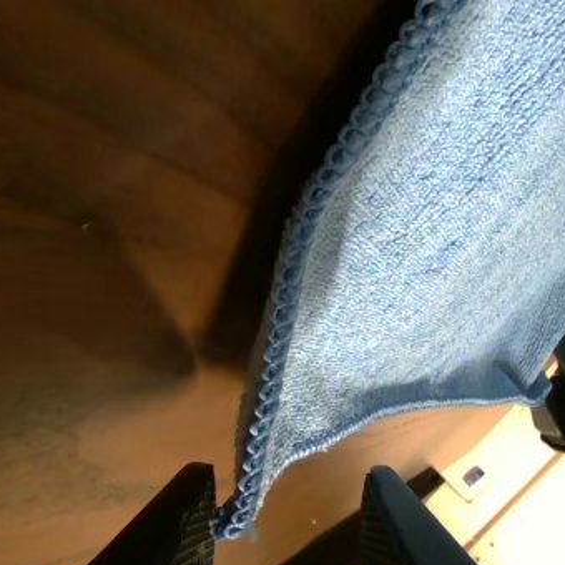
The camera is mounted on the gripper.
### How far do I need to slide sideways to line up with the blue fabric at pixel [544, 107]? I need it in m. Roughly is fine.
Right: 0.06 m

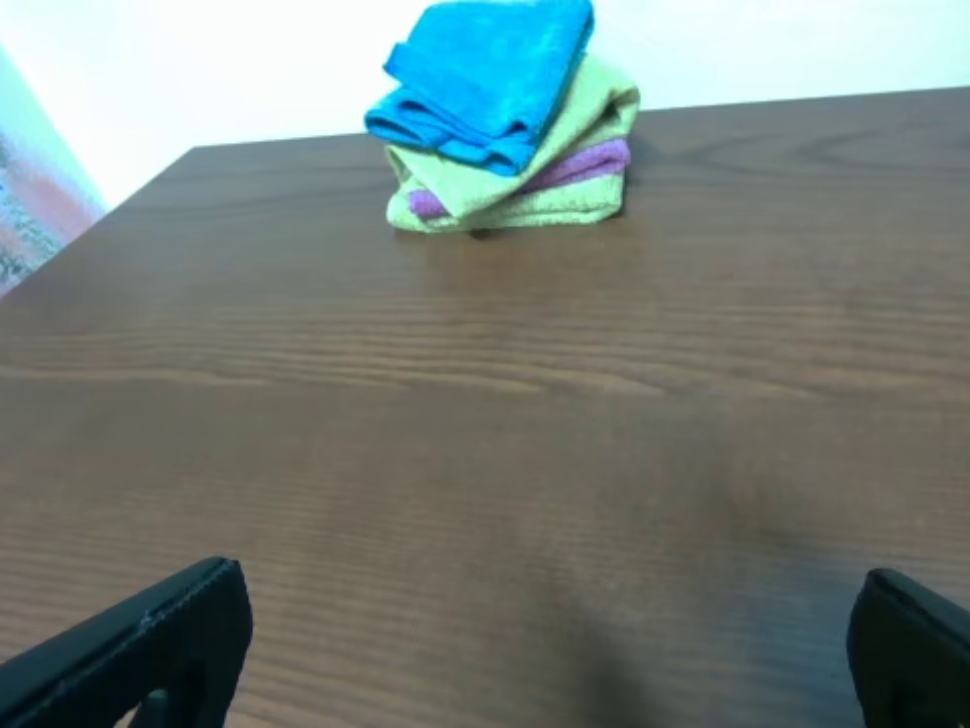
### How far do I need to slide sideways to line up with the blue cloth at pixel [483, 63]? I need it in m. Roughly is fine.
Left: 0.04 m

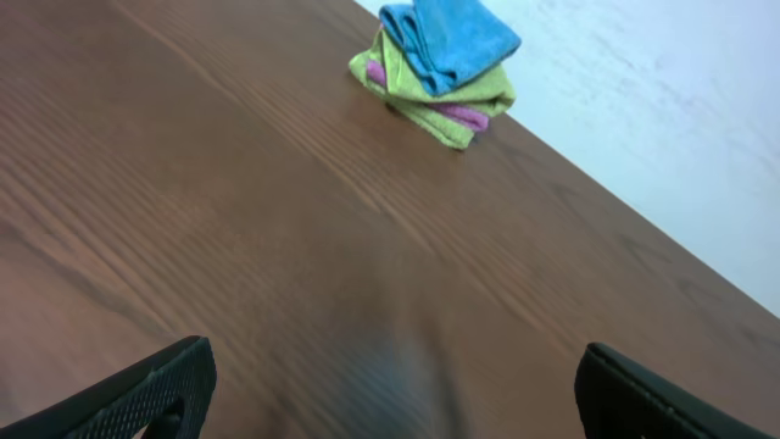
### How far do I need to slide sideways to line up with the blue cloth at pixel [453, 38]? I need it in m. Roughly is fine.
Right: 0.07 m

